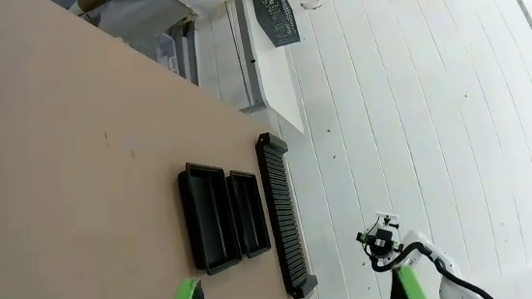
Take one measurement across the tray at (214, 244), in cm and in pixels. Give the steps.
Physical size ~ 19.2 cm
Edges: (198, 164), (220, 271)
Size in pixels = sqrt((220 - 198)**2 + (271 - 164)**2) = 109 px
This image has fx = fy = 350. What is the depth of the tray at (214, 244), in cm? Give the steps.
Distance = focal length * physical size / size in pixels = 350 * 19.2 / 109 = 61.7 cm
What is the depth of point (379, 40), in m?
2.253
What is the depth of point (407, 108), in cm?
214.5
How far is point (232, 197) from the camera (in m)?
0.716
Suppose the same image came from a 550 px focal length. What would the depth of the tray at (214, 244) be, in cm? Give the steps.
Distance = focal length * physical size / size in pixels = 550 * 19.2 / 109 = 96.9 cm
